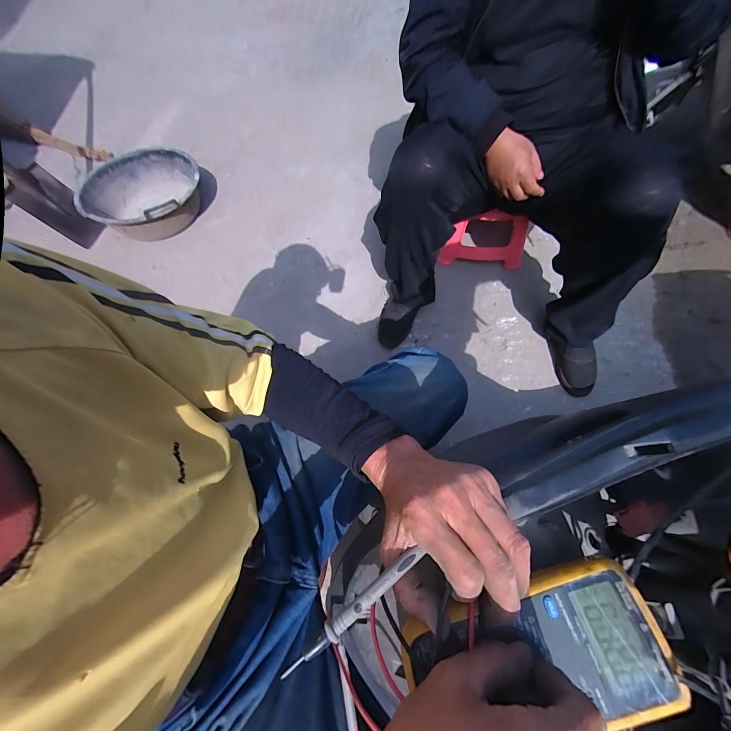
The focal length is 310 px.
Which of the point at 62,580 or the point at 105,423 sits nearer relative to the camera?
the point at 62,580

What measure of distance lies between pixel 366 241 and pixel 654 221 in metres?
0.823

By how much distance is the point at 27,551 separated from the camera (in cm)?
15.2

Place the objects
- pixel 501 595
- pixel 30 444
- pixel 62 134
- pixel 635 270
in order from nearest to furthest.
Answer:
pixel 30 444
pixel 501 595
pixel 635 270
pixel 62 134

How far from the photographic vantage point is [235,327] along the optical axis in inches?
14.74

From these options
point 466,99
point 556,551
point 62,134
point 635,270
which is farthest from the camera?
point 62,134

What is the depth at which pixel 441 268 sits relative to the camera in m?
1.090

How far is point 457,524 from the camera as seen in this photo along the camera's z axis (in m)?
0.214

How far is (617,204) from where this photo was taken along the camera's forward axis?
0.608 metres

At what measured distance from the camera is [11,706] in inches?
5.76

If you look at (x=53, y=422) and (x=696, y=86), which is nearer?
(x=53, y=422)

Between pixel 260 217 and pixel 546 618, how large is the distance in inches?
54.61

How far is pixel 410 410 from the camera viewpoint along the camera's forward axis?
519 mm

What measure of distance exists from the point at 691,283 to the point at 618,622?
1.392 m

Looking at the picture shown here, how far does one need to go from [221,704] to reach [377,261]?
1.125 m

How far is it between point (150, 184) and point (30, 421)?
5.100 ft

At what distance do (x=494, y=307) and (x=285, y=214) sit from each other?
85.8 cm

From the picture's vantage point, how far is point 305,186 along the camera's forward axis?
1244mm

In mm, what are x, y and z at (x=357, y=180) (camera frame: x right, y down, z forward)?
(-34, -739, 1253)

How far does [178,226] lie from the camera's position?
4.087 feet

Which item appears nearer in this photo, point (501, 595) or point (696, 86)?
point (501, 595)

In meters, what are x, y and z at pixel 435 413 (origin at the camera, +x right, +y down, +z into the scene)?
(0.118, 0.080, 0.530)

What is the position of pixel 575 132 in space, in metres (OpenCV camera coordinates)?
(0.457, -0.508, 0.682)
